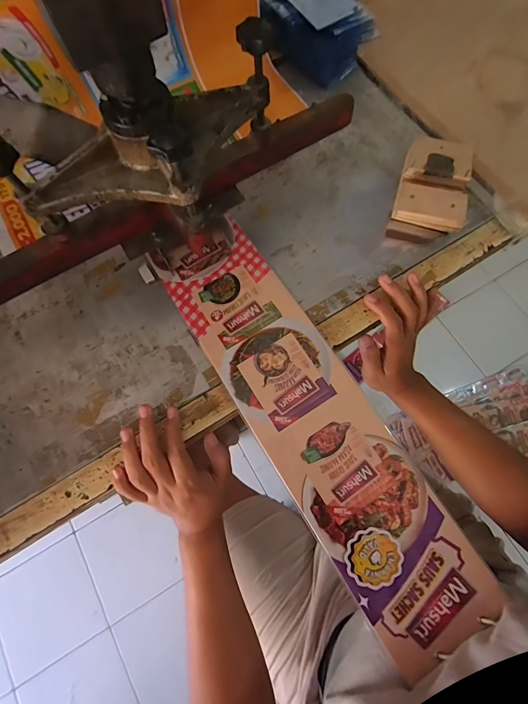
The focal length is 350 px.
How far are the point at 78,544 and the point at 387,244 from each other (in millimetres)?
1302

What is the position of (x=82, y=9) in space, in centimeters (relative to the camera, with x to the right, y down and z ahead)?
(-11.0, -20.7, 21.4)

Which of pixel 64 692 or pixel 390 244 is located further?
pixel 64 692

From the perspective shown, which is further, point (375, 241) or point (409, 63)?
point (409, 63)

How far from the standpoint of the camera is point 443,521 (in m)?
0.358

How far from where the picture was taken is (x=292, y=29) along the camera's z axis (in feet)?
1.701

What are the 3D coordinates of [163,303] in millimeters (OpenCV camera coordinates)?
(-122, -59, 431)

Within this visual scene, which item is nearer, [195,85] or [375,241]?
[375,241]

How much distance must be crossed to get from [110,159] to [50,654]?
4.641 ft

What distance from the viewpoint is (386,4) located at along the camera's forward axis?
1.912 ft

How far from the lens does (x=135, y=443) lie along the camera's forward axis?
367 millimetres

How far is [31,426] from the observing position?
1.286ft

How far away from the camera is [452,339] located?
53.94 inches

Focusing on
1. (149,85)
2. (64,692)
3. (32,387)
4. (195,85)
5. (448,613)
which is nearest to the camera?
(149,85)

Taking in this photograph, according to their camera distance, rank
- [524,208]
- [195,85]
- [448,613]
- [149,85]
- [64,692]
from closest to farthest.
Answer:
[149,85] < [448,613] < [524,208] < [195,85] < [64,692]

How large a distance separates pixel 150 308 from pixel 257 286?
5.24 inches

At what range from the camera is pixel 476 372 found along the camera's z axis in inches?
53.26

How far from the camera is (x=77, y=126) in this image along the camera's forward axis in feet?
1.164

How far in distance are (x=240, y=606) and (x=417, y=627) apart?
20.2 cm

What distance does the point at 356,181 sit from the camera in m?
0.478

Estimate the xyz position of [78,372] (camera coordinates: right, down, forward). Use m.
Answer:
(-0.214, 0.023, 0.410)

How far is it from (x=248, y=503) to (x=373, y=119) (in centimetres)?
64.1

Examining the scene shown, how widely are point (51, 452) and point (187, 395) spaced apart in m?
0.155
